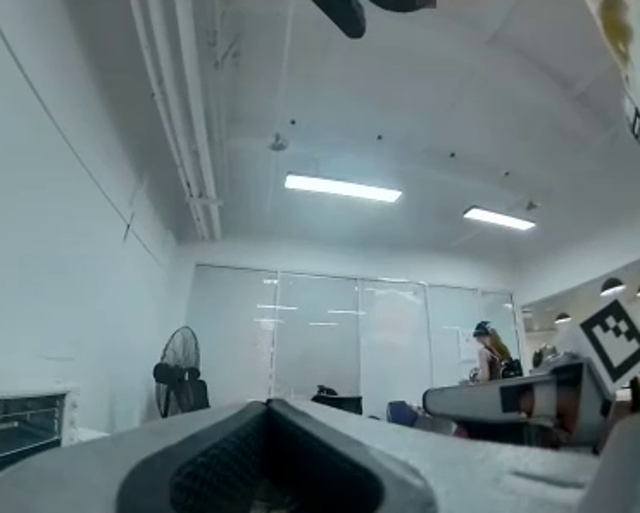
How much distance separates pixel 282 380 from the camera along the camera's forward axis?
114.10 inches

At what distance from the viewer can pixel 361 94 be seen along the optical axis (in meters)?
2.627

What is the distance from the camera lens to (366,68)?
7.727 ft

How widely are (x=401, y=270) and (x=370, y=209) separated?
3.384ft

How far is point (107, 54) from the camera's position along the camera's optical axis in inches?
43.44

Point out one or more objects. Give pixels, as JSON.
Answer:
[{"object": "toaster oven", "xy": [2, 425]}]

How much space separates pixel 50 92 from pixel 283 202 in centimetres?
315.4

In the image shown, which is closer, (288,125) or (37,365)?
(37,365)

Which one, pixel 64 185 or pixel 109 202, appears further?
pixel 109 202

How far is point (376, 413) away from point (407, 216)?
2969 mm

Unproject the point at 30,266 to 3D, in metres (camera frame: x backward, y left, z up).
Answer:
(-0.756, 1.336, -0.024)

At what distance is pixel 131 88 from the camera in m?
1.510

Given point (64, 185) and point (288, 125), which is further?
point (288, 125)

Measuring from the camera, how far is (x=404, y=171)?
11.477 ft

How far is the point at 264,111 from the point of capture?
2.755 meters

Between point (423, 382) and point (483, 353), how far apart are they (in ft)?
4.180

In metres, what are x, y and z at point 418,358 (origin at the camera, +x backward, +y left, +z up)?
(-3.431, -1.394, -1.374)

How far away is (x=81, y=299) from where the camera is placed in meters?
1.183
